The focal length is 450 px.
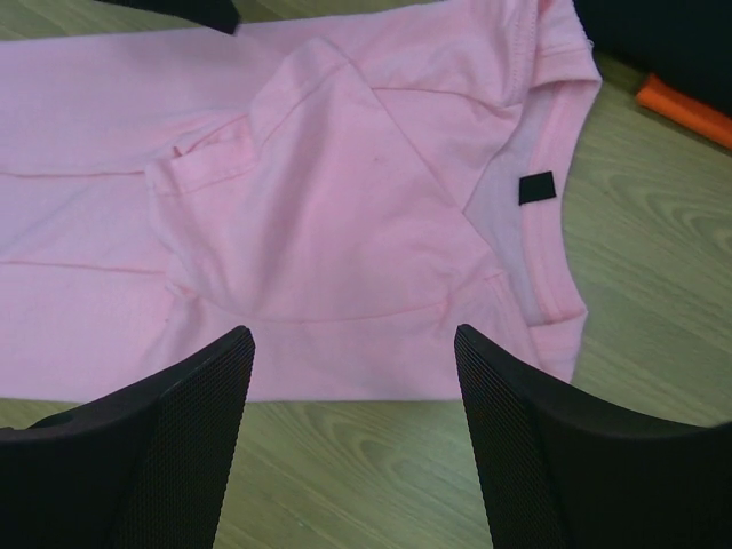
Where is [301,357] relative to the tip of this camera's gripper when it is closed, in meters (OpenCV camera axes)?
(-0.037, 0.031, 0.139)

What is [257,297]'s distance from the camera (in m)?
0.292

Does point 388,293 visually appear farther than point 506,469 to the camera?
Yes

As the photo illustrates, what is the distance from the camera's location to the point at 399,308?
0.280 meters

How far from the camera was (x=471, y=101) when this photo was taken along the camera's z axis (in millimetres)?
277

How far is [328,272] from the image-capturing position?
11.28 inches

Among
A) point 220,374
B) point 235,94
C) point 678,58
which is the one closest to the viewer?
point 220,374

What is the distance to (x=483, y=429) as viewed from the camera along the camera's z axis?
0.386 ft

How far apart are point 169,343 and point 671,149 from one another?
33.4 centimetres

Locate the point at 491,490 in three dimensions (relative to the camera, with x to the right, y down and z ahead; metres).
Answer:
(0.030, 0.052, 0.110)

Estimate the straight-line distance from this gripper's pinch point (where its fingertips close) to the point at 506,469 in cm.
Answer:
6.6

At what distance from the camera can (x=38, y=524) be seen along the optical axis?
59 millimetres

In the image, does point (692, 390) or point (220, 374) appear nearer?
point (220, 374)

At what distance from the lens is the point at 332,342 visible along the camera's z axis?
0.286 metres

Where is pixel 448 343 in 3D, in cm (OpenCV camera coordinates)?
(4.9, 4.0, 27.6)

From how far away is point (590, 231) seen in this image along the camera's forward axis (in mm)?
267

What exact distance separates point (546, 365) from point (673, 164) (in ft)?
0.456

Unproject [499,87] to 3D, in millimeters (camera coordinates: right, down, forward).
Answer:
(80, -116, 274)

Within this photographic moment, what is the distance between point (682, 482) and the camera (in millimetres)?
47

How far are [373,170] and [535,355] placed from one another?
0.148 m

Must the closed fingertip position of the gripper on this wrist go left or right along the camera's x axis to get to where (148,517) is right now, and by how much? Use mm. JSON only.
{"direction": "left", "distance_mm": 35}

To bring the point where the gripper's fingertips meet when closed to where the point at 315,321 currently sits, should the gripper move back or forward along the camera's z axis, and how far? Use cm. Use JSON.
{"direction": "forward", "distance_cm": 13.8}

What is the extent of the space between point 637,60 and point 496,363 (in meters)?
0.229

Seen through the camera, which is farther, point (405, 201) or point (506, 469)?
point (405, 201)

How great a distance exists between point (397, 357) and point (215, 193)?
158mm

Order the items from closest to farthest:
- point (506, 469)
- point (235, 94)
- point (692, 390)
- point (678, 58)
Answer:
point (506, 469), point (678, 58), point (692, 390), point (235, 94)

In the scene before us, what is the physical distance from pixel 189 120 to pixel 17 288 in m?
0.171
